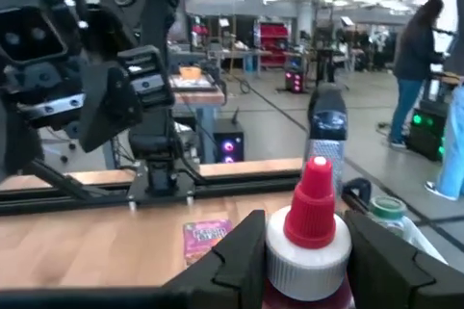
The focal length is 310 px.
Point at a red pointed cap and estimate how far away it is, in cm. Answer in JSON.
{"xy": [310, 219], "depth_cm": 8.5}
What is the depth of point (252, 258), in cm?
7.1
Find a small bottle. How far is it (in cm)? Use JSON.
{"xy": [308, 295], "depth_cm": 8.8}
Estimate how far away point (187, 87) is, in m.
1.945
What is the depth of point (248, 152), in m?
3.244
